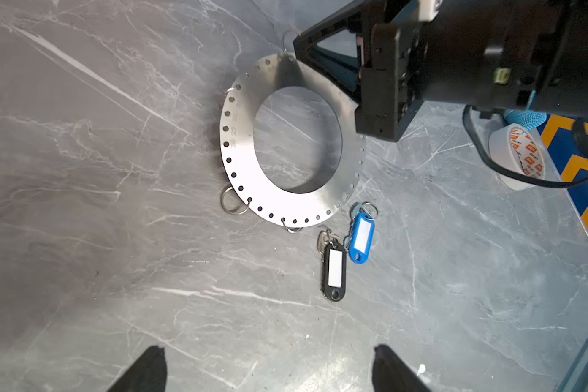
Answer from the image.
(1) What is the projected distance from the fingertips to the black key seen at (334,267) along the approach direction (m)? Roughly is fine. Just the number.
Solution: 0.14
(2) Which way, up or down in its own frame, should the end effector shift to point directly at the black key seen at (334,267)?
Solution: down
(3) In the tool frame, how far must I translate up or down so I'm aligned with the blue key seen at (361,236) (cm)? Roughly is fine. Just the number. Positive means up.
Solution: -7
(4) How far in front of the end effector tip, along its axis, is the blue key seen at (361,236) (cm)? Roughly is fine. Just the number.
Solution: 17
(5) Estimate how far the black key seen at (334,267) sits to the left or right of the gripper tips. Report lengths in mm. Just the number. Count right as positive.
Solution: 60
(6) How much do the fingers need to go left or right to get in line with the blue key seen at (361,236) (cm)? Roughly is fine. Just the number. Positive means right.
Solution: 9
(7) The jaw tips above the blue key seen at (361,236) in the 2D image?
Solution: no
